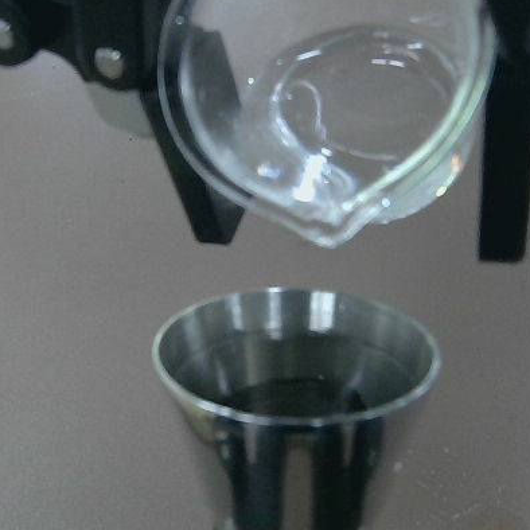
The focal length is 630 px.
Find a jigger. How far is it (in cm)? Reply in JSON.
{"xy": [296, 388], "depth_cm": 12.1}
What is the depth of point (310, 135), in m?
0.117
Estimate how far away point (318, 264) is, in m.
0.395
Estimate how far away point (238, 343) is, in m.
0.121
